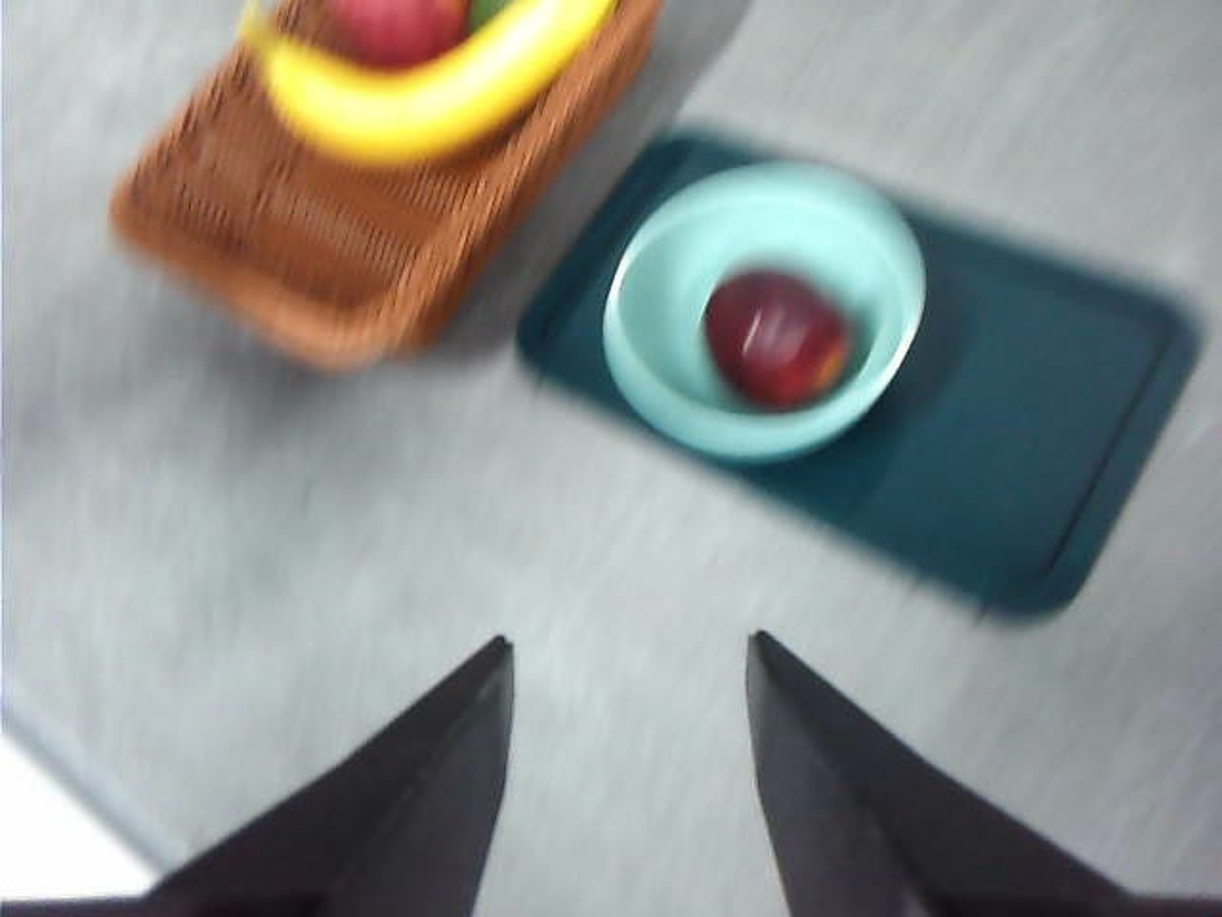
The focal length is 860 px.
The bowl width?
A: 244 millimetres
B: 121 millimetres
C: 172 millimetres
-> B
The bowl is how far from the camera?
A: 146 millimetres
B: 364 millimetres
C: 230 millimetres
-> B
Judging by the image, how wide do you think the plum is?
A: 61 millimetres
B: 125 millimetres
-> A
